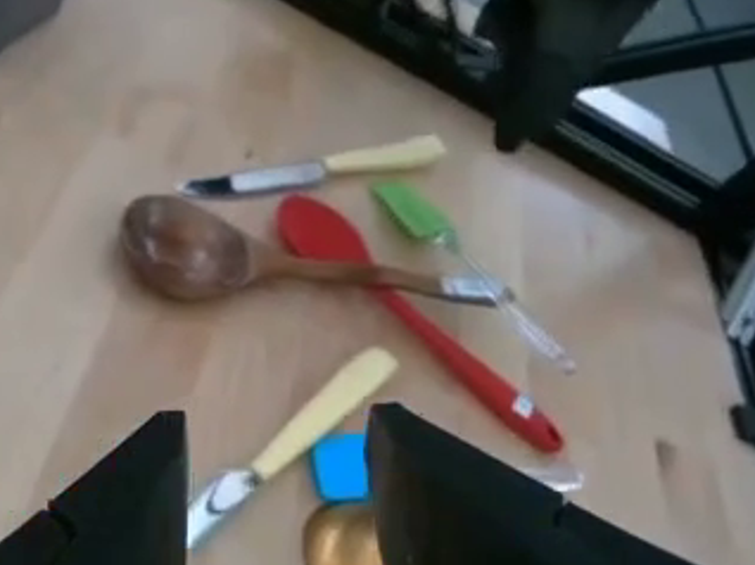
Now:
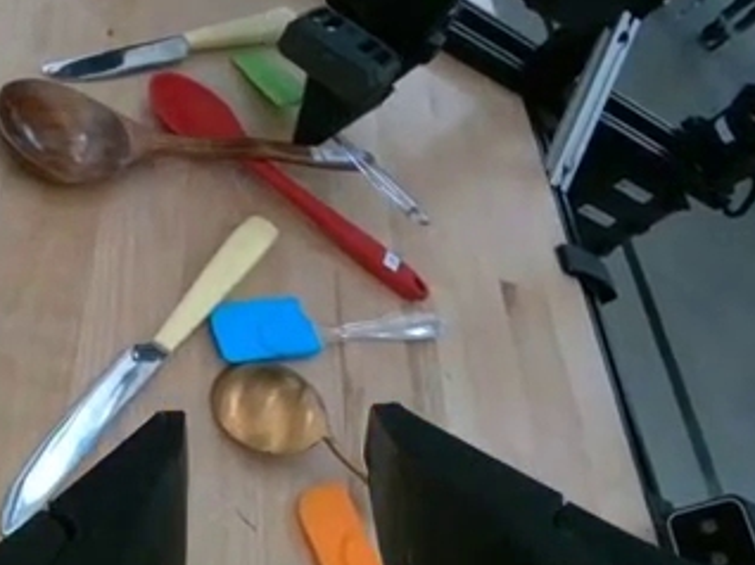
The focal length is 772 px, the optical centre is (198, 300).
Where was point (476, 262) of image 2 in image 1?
[627, 416]
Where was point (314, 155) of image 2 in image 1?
[446, 287]
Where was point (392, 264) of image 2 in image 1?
[524, 410]
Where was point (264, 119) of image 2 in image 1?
[398, 249]
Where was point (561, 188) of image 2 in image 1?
[741, 341]
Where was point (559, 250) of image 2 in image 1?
[733, 412]
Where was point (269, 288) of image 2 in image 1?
hidden
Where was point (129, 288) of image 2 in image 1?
[232, 409]
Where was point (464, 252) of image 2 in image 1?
[613, 404]
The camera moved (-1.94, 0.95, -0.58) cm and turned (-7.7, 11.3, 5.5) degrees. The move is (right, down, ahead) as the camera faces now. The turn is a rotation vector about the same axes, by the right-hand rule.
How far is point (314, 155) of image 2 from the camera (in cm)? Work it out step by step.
In image 1: (446, 287)
Lens distortion: small
Without the rotation = (446, 287) rotated by (7.7, -11.3, -5.5) degrees = (281, 169)
Shift in x = 281 - 314 = -33 px
Pixels from centre = 281 - 198 = 83 px
Depth = (focal length * move right - pixels from centre * move ahead) / shift = (772 * (-1.94) - 83 * (-0.58)) / (-33) = (-1497.68 - (-48.14)) / (-33) = -1449.54 / (-33) = 43.9 cm
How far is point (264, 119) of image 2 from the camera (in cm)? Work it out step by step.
In image 1: (398, 249)
Lens distortion: small
Without the rotation = (398, 249) rotated by (7.7, -11.3, -5.5) degrees = (233, 135)
Shift in x = 233 - 264 = -31 px
Pixels from centre = 233 - 198 = 35 px
Depth = (focal length * move right - pixels from centre * move ahead) / shift = (772 * (-1.94) - 35 * (-0.58)) / (-31) = (-1497.68 - (-20.3)) / (-31) = -1477.38 / (-31) = 47.7 cm
